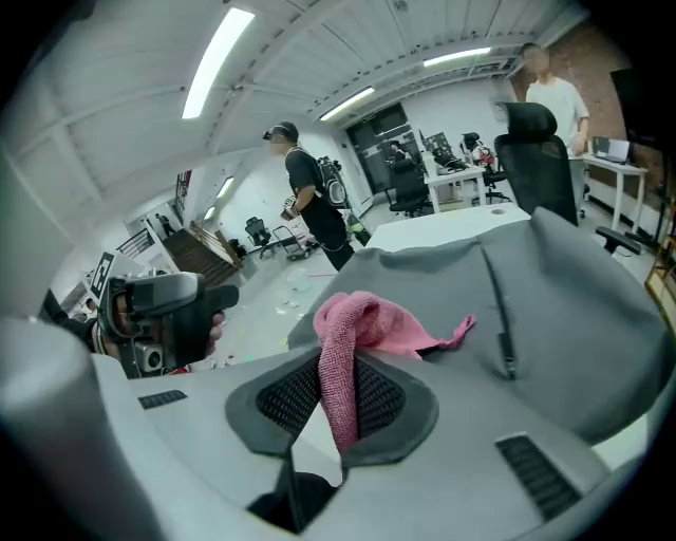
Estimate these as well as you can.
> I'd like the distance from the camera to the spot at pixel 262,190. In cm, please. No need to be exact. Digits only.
382
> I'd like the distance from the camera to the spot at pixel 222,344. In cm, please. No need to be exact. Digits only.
184
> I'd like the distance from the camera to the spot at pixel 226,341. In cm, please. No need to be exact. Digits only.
188
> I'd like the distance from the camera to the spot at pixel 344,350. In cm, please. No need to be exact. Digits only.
9
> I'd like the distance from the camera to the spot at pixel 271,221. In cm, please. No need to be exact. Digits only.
428
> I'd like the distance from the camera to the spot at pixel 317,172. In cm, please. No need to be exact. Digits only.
101
